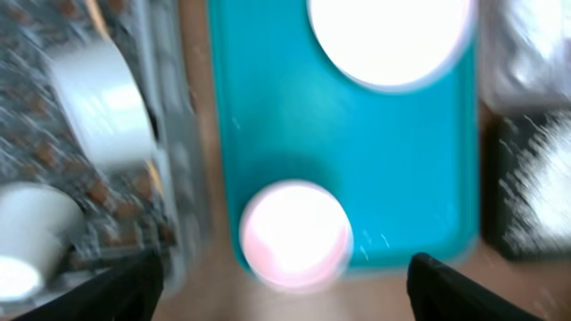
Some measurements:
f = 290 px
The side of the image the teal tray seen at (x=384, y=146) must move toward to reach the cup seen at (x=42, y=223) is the left.
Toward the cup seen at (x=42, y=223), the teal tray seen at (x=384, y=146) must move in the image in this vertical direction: down.
